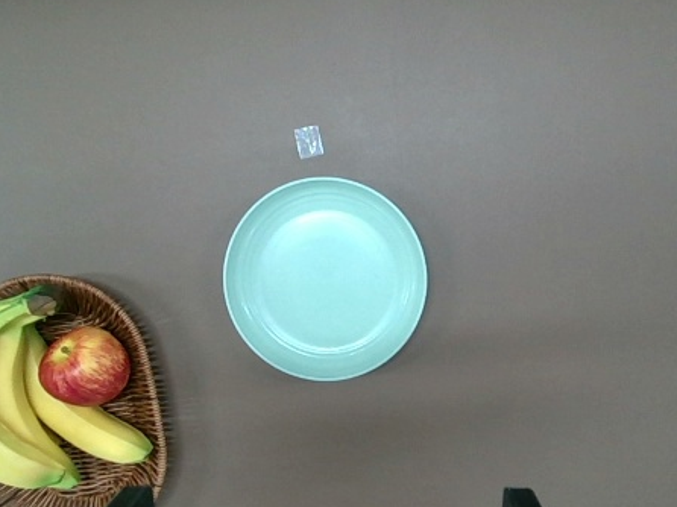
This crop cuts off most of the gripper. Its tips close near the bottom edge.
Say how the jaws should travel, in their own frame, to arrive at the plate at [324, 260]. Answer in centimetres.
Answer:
3.3 cm left / 4.3 cm up / 42.6 cm forward
